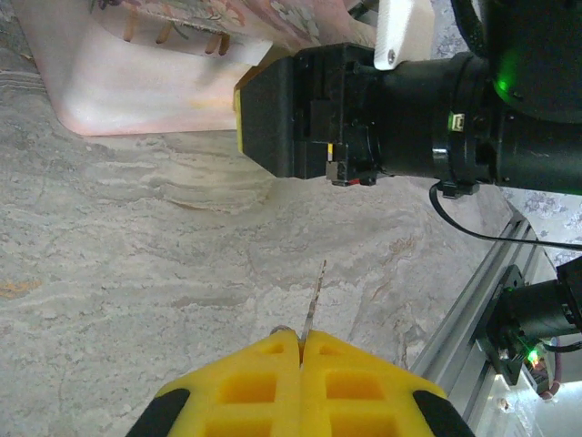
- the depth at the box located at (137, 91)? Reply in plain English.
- Approximately 6.5 inches.
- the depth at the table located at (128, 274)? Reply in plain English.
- Approximately 6.9 inches.
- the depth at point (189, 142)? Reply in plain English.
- Approximately 9.0 inches.
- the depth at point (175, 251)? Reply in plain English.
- Approximately 7.7 inches.
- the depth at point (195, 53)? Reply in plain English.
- Approximately 6.1 inches.
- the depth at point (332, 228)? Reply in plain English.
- Approximately 11.4 inches.
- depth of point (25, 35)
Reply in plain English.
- 7.2 inches, roughly.
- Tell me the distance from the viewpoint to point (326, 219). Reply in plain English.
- It's about 11.4 inches away.
